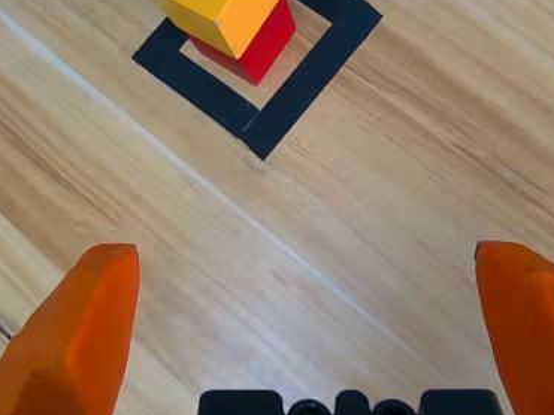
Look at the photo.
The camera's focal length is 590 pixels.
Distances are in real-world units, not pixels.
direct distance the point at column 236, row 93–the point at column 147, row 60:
2.3in
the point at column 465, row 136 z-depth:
11.9in
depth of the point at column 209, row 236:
12.5in
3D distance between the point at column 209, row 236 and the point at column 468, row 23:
7.0in
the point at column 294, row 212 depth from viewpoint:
12.3in
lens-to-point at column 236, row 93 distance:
12.9in
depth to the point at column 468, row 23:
12.3in
